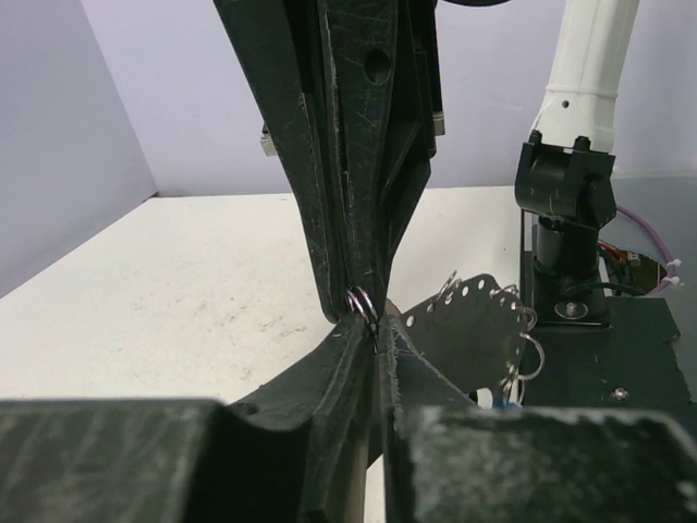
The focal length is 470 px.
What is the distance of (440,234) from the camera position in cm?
63.4

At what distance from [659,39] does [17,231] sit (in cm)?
97.4

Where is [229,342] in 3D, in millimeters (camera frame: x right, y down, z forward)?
(-126, 87, 516)

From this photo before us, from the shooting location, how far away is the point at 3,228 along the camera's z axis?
2.421ft

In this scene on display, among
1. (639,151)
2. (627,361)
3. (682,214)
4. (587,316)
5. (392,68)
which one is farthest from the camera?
(639,151)

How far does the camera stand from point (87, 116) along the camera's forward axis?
0.863m

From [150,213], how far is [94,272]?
20.4 cm

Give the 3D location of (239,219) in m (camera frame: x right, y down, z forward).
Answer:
(-0.178, -0.069, 0.795)

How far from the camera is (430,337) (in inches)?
6.98

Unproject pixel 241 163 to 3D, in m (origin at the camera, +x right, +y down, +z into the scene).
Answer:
(-0.203, -0.187, 0.927)

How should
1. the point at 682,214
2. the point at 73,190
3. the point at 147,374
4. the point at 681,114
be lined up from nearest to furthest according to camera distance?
the point at 147,374
the point at 682,214
the point at 681,114
the point at 73,190

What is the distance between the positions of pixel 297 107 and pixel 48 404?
128 millimetres

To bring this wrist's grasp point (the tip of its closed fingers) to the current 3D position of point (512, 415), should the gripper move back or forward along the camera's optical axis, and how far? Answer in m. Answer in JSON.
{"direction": "back", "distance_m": 0.117}

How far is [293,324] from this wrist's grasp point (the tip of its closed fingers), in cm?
38.3

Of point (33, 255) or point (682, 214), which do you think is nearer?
point (682, 214)

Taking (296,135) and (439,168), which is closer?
(296,135)

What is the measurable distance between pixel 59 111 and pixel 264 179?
34.4 centimetres

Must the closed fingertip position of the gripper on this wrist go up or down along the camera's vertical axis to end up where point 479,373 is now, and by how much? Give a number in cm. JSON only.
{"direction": "down", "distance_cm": 2.6}

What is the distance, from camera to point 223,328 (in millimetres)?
540

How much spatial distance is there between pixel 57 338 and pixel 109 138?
464mm

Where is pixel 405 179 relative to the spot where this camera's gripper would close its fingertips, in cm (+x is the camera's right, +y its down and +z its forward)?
(1.4, -5.0, 3.2)

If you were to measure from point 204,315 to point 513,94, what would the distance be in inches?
21.54

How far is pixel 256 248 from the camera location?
696 mm

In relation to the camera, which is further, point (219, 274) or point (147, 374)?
point (219, 274)

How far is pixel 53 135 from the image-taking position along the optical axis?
80.8 cm

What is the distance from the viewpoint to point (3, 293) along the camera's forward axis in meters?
0.740

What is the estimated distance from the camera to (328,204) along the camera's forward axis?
0.152m
